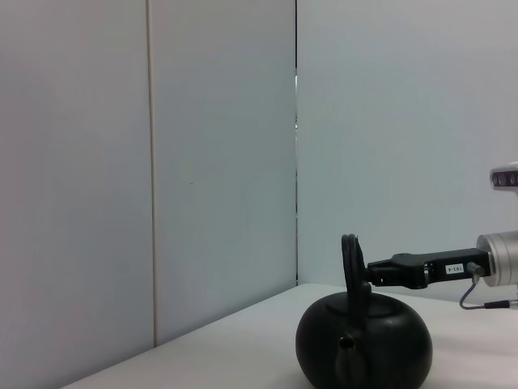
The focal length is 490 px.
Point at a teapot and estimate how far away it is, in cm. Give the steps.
Pixel: (360, 339)
Opposite edges: (306, 312), (414, 312)
Span in pixels = 414 − 306 = 108 px
Real span ≈ 10.1 cm
Depth = focal length × real span / span in pixels = 490 × 10.1 / 108 = 45.8 cm
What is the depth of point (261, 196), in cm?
84.7
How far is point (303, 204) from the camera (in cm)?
96.0
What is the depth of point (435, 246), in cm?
84.1
